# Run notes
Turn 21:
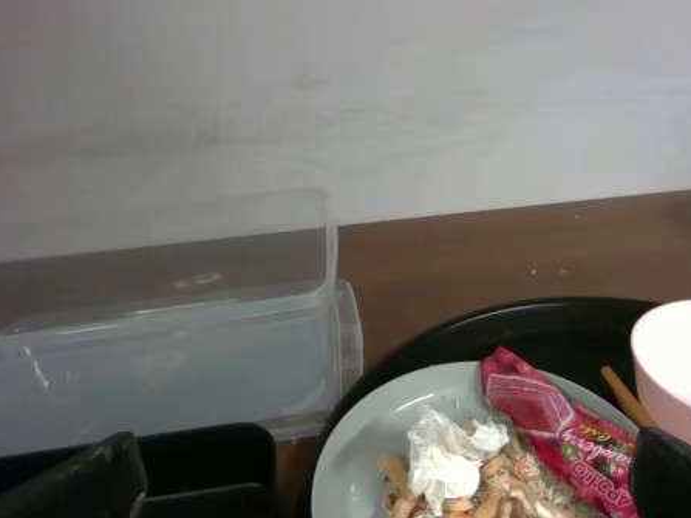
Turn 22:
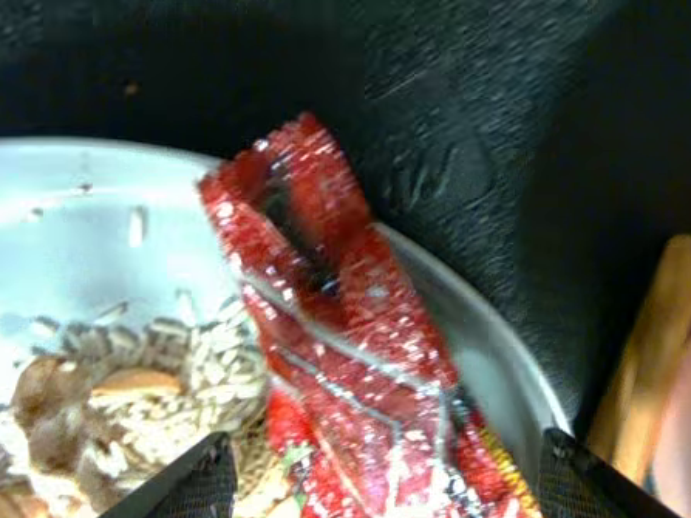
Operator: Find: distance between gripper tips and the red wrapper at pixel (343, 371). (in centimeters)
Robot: Distance is 2.3 cm.
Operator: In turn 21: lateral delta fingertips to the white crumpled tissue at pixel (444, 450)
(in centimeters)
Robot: Estimate: 2.9 cm to the right.
